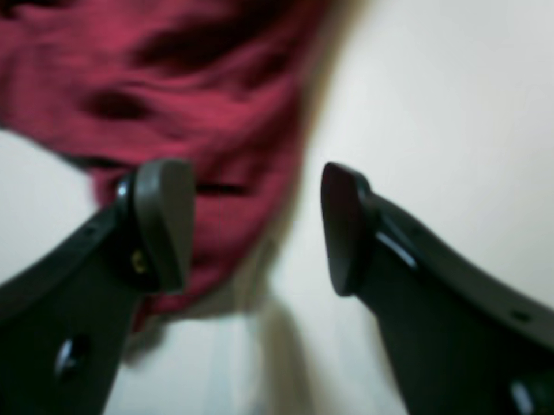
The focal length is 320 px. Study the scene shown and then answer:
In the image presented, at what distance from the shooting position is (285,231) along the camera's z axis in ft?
0.513

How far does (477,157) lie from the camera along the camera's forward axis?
150 mm

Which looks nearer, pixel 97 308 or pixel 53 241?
pixel 97 308

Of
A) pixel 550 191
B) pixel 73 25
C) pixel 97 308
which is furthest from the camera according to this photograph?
pixel 73 25

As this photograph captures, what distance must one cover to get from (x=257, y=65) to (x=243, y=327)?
5.47 inches

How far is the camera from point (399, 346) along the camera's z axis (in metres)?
0.078

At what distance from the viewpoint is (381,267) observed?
0.266 feet

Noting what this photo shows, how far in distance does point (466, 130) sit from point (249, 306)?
132 millimetres

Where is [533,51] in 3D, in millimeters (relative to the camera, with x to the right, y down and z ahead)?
(121, -74, 156)

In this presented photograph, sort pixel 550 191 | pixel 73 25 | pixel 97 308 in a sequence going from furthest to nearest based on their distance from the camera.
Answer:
1. pixel 73 25
2. pixel 550 191
3. pixel 97 308

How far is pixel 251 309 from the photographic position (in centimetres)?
15.1

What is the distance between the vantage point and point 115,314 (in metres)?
0.075

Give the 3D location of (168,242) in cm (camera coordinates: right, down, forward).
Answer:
(-2.8, 0.9, 8.1)

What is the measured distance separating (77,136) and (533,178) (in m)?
0.240

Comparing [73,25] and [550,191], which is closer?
[550,191]

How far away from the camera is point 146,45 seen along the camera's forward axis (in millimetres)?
185

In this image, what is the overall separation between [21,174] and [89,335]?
17.7cm

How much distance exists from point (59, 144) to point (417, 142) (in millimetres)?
203

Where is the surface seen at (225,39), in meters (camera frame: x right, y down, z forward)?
(-0.030, -0.097, 0.180)

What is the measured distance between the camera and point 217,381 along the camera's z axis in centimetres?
14.7

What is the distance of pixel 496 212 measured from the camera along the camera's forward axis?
14.5 cm

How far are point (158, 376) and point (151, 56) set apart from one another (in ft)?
0.583
